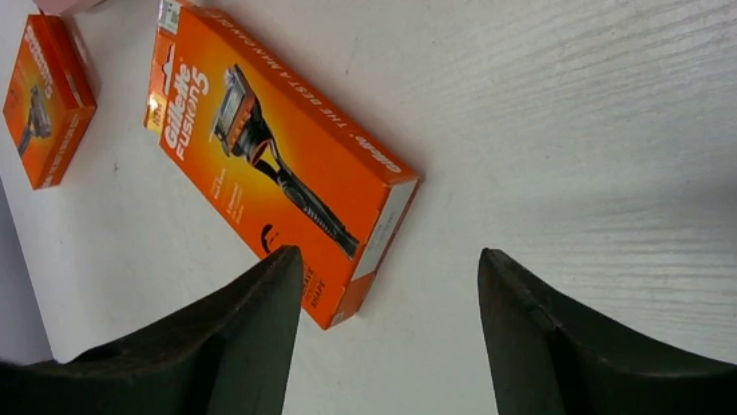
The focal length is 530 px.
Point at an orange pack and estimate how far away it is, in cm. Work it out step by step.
Pixel: (50, 105)
Endpoints: (23, 36), (69, 162)
Size in pixels = √((69 − 23)² + (162 − 36)²) = 134 px
Real size ≈ 12.4 cm
Depth = focal length × real size ÷ size in pixels = 530 × 12.4 ÷ 134 = 49.0 cm
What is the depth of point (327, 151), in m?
0.242
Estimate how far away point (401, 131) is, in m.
0.243
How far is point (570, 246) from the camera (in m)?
0.201
